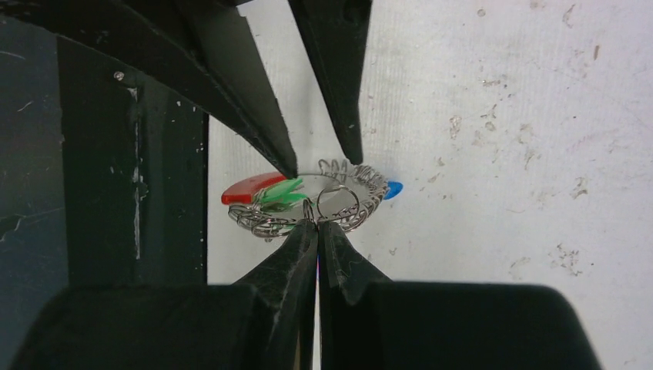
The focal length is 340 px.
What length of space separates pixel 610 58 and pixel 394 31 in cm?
19.5

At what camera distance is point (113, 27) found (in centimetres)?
7.7

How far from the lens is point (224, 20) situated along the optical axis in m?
0.111

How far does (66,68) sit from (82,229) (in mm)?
150

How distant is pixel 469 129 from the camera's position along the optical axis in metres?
0.306

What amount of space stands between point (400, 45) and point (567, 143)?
7.06 inches

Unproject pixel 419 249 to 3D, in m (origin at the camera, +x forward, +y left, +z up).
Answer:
(0.321, -0.091, -0.062)

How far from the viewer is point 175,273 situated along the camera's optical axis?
0.326 meters

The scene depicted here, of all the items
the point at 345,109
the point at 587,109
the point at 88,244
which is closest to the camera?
the point at 345,109

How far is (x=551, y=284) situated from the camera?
0.324m

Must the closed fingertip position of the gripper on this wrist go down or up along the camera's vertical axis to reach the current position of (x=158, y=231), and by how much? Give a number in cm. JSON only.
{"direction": "down", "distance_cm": 2.7}

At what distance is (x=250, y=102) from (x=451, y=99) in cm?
23.8

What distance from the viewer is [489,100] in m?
0.302

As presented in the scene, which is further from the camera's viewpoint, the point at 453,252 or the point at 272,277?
the point at 453,252

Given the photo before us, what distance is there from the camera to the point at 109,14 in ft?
0.242

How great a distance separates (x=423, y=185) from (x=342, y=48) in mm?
235

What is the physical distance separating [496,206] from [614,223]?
11.6 cm

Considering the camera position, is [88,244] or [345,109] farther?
[88,244]

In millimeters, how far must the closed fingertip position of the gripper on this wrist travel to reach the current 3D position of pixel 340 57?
75

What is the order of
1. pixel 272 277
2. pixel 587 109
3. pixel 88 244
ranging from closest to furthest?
pixel 272 277
pixel 587 109
pixel 88 244

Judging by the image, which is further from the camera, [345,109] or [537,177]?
[537,177]

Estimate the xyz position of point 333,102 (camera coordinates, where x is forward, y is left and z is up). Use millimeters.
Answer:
(117, -3, 29)

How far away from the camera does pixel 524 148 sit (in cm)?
30.7

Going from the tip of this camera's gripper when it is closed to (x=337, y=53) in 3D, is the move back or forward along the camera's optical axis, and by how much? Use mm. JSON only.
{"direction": "back", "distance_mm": 50}

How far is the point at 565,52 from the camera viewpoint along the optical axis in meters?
0.295

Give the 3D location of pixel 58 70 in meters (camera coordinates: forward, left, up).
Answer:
(0.301, 0.242, 0.104)

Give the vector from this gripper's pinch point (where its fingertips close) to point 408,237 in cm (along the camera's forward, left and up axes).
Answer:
(17.0, -8.4, -3.3)
